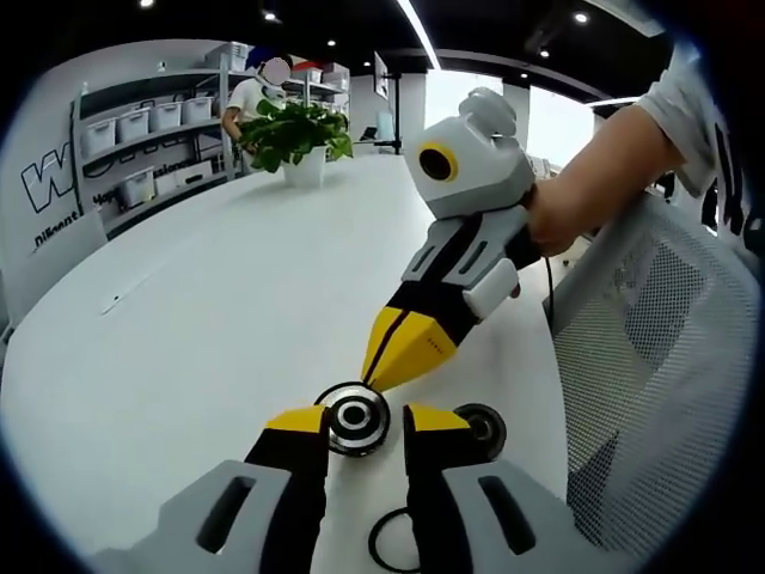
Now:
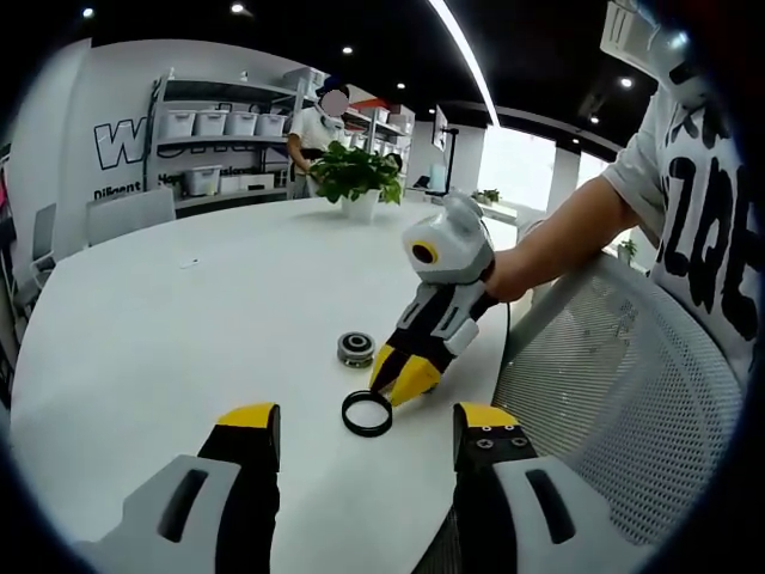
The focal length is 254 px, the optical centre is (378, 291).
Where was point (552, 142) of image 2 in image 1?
[499, 79]
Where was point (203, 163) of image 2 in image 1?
[135, 169]
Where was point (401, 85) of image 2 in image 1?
[331, 42]
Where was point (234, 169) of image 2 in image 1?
[169, 166]
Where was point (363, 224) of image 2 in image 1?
[313, 189]
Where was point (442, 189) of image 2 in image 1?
[392, 137]
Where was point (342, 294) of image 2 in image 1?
[304, 300]
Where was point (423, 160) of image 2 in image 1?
[367, 112]
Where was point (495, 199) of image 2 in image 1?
hidden
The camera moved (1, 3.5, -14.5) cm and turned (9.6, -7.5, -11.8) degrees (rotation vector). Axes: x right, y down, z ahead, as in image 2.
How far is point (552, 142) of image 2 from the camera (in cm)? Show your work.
In image 1: (499, 79)
Lens distortion: too large to triangulate
Depth by eye ~ 363.6 cm
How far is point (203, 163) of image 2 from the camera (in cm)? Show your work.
In image 1: (135, 169)
Lens distortion: too large to triangulate
Depth by eye ~ 195.8 cm
